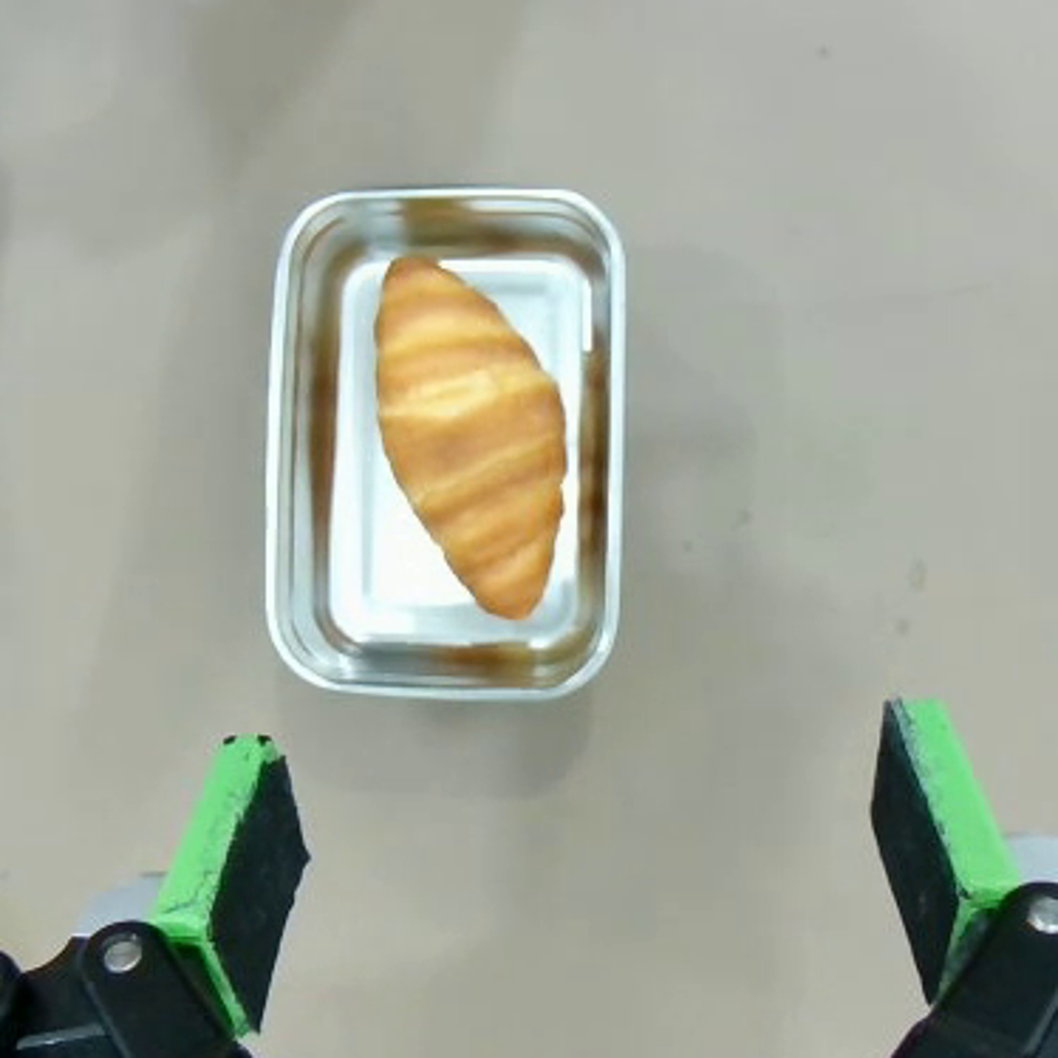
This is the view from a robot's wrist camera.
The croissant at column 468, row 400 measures 0.07 m across.
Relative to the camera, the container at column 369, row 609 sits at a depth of 0.42 m.
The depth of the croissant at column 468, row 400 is 0.37 m.
